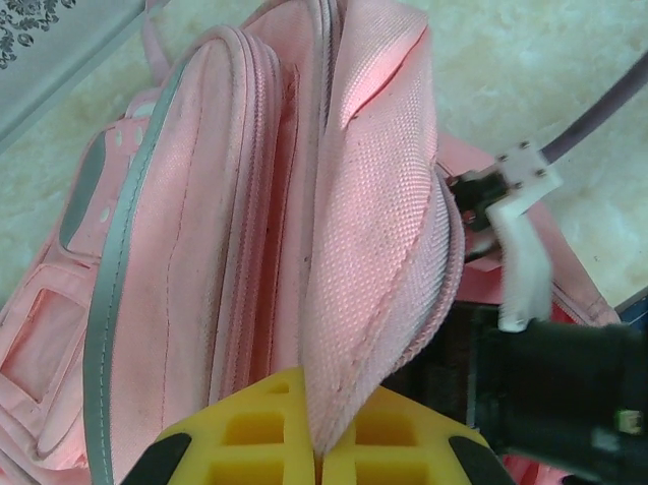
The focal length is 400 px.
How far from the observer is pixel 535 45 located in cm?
38.2

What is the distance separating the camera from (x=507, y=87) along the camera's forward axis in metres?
0.379

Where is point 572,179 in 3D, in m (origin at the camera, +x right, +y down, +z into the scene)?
(0.223, -0.056, 0.357)

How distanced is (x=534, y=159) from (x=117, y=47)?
1.545ft

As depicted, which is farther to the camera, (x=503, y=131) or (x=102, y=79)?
(x=102, y=79)

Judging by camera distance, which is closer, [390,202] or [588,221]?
[390,202]

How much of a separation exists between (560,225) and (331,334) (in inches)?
13.73

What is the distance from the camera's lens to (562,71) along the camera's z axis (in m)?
0.375

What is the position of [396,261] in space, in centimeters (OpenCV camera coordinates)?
(1.4, 0.4, 7.7)

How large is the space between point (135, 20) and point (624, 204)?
54.2 centimetres

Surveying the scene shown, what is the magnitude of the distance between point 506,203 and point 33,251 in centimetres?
46.0

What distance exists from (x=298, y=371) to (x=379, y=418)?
22mm

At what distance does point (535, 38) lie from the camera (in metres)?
0.383

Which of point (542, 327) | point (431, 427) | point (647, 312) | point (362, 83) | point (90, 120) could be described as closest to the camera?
point (431, 427)

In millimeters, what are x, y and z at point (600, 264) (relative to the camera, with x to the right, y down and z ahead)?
(238, 19, 342)

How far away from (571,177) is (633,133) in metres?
0.068

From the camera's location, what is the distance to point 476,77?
15.14 inches

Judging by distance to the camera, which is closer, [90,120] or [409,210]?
[409,210]

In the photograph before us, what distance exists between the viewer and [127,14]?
1.506ft

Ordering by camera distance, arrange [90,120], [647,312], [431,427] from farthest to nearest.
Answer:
[90,120], [647,312], [431,427]

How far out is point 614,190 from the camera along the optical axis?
0.351 metres

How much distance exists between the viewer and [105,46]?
17.96 inches

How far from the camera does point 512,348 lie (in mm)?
141
